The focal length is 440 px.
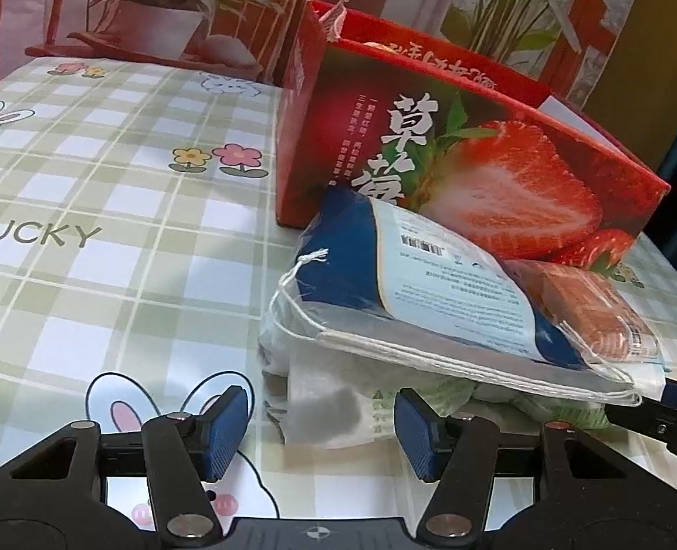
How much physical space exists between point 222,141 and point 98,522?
350 mm

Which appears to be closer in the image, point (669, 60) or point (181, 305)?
point (181, 305)

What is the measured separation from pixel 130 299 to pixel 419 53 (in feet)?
1.20

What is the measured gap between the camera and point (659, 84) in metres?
0.60

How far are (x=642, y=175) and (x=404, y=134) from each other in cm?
19.8

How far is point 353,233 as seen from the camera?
21.3cm

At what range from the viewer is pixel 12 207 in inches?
9.10

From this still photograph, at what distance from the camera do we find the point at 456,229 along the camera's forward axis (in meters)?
0.30

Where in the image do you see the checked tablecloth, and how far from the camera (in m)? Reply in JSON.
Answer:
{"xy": [34, 260], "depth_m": 0.208}

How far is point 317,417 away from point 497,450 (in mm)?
95

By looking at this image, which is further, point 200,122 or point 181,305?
point 200,122

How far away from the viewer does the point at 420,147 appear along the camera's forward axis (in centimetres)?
25.4

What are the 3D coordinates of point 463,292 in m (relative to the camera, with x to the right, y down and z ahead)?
(0.062, 0.008, 0.212)

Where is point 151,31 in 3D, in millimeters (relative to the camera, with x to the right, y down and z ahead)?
(-280, -374, 553)

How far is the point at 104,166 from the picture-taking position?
11.44 inches

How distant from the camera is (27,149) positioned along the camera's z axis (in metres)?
0.28

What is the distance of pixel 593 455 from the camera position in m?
0.08

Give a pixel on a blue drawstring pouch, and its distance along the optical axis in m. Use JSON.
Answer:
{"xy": [422, 284], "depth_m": 0.205}

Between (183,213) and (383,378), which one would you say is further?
(183,213)
